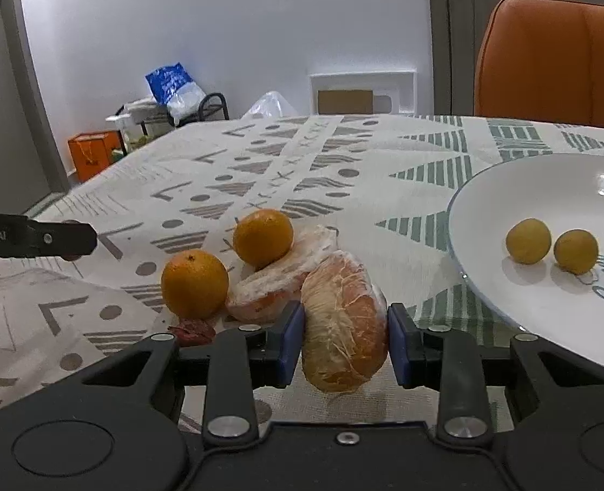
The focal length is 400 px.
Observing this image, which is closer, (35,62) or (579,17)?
(579,17)

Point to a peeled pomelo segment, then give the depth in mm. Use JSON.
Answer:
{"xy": [343, 322], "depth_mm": 128}

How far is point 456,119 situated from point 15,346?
49.4 cm

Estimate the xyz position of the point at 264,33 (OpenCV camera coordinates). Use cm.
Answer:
(-18.6, -93.7, 163.0)

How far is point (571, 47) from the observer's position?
0.530 meters

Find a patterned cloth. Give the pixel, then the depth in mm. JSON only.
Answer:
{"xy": [348, 181], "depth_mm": 339}

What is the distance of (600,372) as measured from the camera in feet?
0.205

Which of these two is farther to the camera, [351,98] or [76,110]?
[76,110]

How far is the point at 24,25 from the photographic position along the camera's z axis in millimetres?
1866

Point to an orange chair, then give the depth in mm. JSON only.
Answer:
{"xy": [591, 73], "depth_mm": 541}

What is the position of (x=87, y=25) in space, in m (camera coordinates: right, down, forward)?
(-1.321, -1.254, 1.901)

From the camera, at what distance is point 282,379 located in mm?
97

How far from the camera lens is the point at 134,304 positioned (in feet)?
0.834

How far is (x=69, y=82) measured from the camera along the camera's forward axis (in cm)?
219.2

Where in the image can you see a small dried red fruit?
[194,333]

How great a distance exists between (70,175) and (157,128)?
3.402 feet

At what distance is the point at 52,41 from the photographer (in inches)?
81.14

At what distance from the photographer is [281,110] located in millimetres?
1626

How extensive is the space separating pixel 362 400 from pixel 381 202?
0.166m

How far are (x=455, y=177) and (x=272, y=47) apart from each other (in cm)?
159.8

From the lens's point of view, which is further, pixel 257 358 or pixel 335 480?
pixel 257 358
